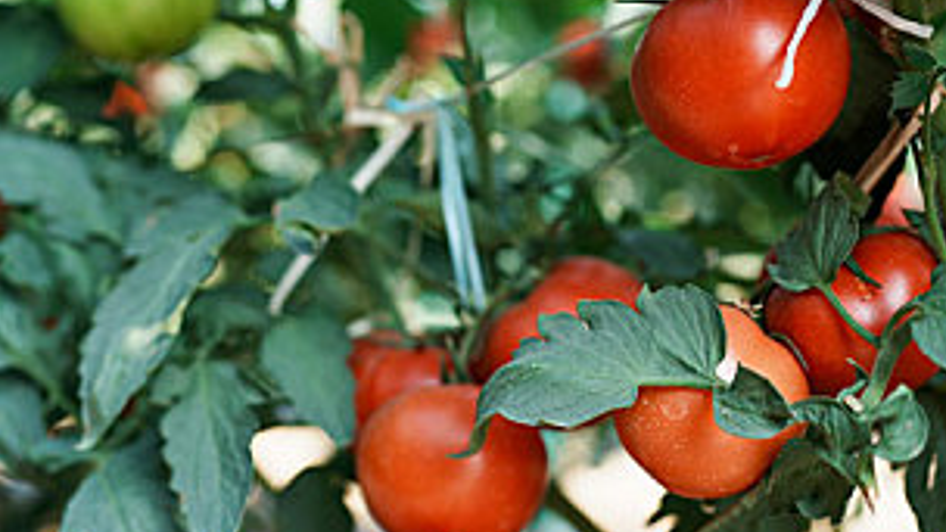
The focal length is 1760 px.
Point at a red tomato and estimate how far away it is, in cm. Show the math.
Position in the image: (739, 73)
Edge pixels: (633, 88), (847, 60)
Apparent size = √((847 − 633)² + (88 − 60)²) = 216 px
True size ≈ 6.8 cm
Distance from the camera = focal length × true size ÷ apparent size = 1760 × 6.8 ÷ 216 = 55.4 cm
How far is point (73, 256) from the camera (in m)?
0.776
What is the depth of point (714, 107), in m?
0.552
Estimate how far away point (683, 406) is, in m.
0.545
